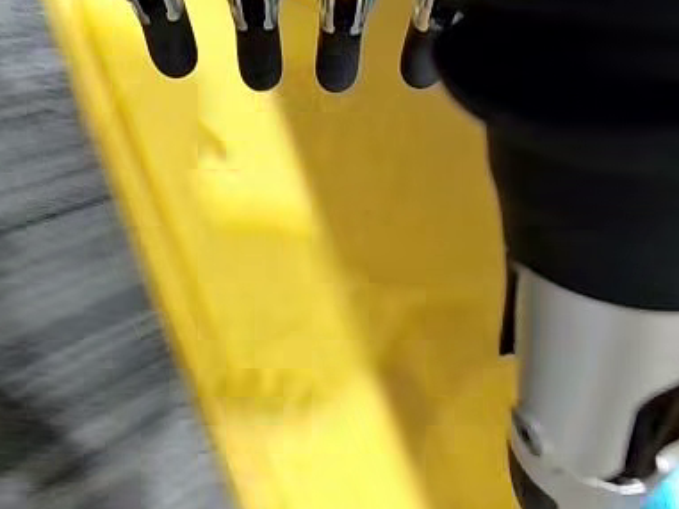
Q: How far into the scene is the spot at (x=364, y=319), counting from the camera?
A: approximately 18.3 inches
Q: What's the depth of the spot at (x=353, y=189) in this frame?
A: approximately 17.5 inches
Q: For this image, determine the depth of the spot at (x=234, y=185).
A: approximately 16.5 inches
